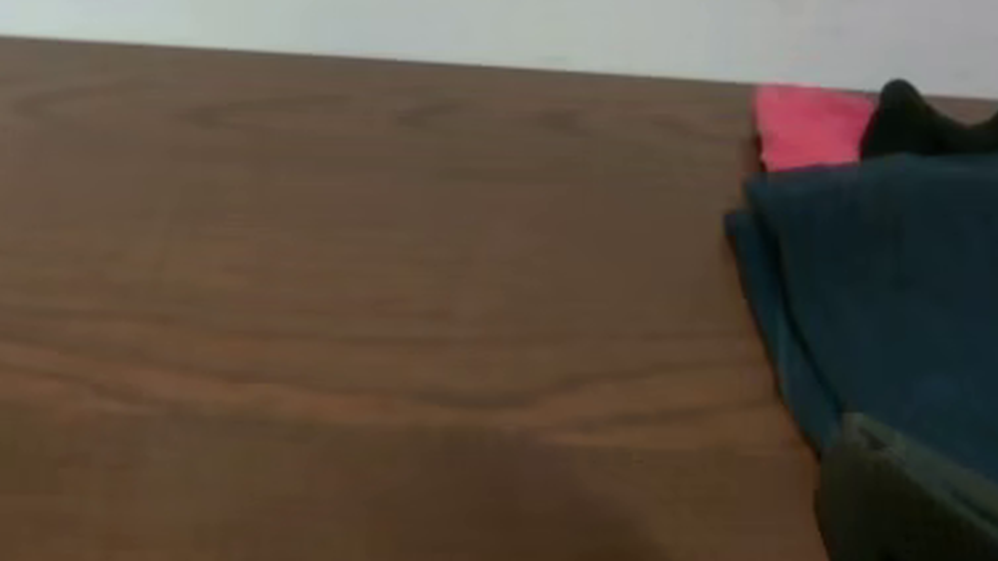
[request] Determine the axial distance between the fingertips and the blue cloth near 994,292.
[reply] About 0.218 m
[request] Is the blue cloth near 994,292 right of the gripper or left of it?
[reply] Right
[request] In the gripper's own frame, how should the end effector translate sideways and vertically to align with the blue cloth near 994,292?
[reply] Right 0.238 m / down 0.109 m
